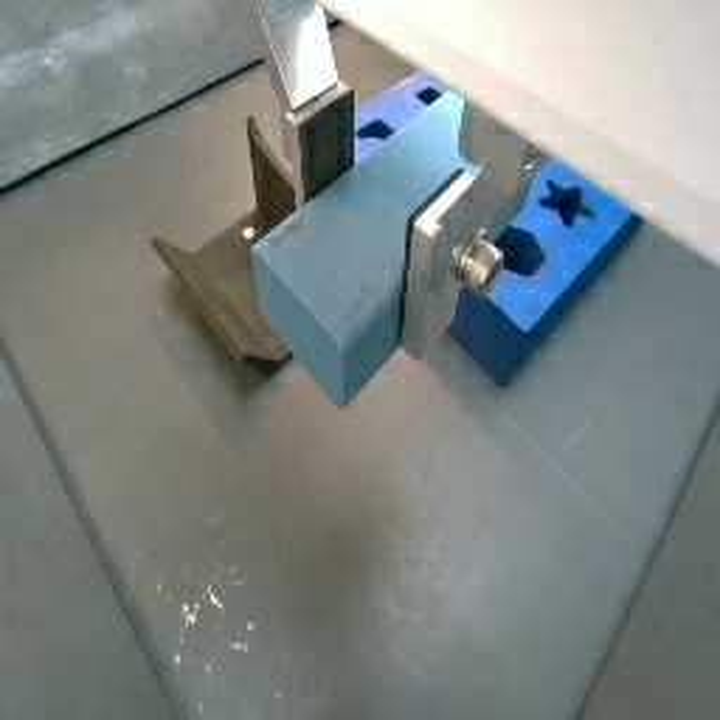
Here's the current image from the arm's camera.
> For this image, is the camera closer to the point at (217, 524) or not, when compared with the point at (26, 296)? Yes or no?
Yes
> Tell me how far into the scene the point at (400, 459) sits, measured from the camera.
Depth: 30.5cm.
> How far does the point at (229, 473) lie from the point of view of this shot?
It's about 29.6cm away.
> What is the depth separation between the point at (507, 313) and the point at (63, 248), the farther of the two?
8.3cm farther.
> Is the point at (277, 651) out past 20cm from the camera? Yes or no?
Yes
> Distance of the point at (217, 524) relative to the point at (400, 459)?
Close to 12.5cm.
